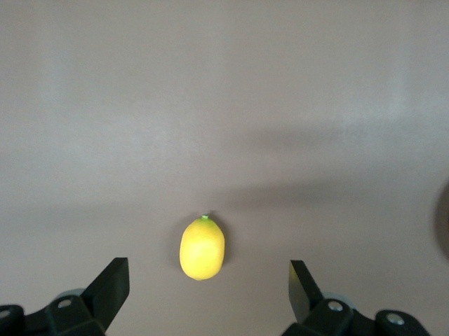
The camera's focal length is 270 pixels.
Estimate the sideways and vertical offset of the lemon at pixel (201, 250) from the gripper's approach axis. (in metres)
Move the gripper 0.022 m to the left and 0.056 m down.

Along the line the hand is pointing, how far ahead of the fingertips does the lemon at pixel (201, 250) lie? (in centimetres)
18.2 cm ahead.

